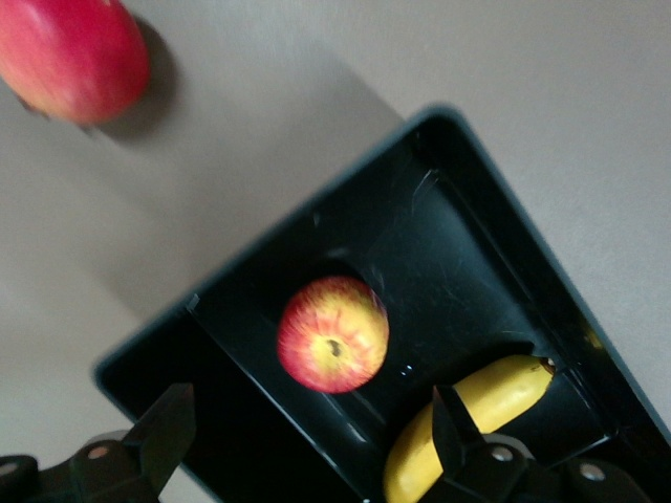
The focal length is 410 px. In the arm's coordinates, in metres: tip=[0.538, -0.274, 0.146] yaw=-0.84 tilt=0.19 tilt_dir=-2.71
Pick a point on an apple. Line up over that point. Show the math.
Apple: at (333, 325)
Spot straight below the gripper: (329, 318)
Offset right in the picture ≈ 0.002 m
Offset up in the picture ≈ -0.005 m
Picture right, in the arm's axes = (cos(yaw), sin(yaw)) = (cos(-0.84), sin(-0.84)) = (0.667, -0.745)
Picture up, in the arm's axes = (-sin(yaw), cos(yaw)) = (0.745, 0.667)
Move = offset right × picture right + offset up × picture up = 0.002 × (0.667, -0.745) + (-0.005) × (0.745, 0.667) = (-0.002, -0.005) m
Goal = tip + move = (0.538, -0.274) + (-0.002, -0.005) = (0.536, -0.279) m
Length of the move = √((-0.002)² + (-0.005)²) = 0.005 m
Already lined up (within 0.02 m)? 0.005 < 0.02, so yes
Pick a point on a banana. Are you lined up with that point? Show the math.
Banana: at (497, 393)
Spot straight below the gripper: (329, 318)
Offset right in the picture ≈ 0.117 m
Offset up in the picture ≈ -0.072 m
Picture right, in the arm's axes = (cos(yaw), sin(yaw)) = (cos(-0.84), sin(-0.84)) = (0.667, -0.745)
Picture up, in the arm's axes = (-sin(yaw), cos(yaw)) = (0.745, 0.667)
Move = offset right × picture right + offset up × picture up = 0.117 × (0.667, -0.745) + (-0.072) × (0.745, 0.667) = (0.024, -0.135) m
Goal = tip + move = (0.538, -0.274) + (0.024, -0.135) = (0.562, -0.409) m
Length of the move = √(0.024² + (-0.135)²) = 0.137 m
Lined up (within 0.02 m)? 0.137 ≥ 0.02, so no
